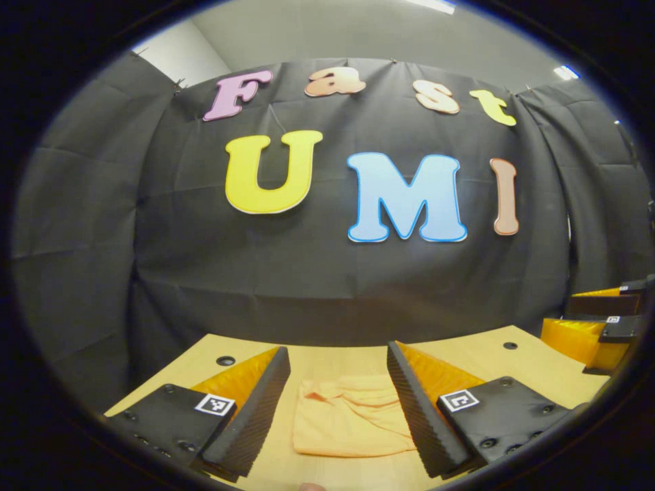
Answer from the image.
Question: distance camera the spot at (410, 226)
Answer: about 60.0cm

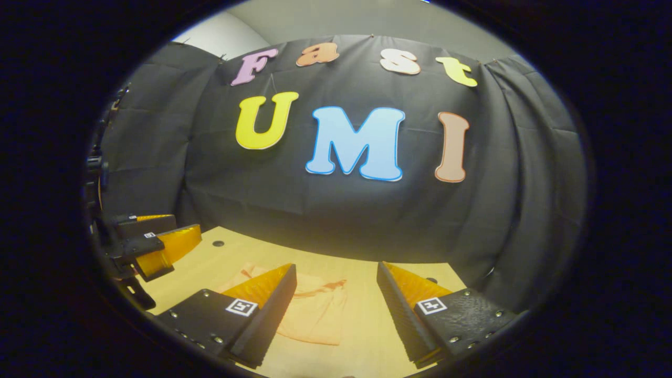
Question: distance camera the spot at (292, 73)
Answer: about 59.3cm

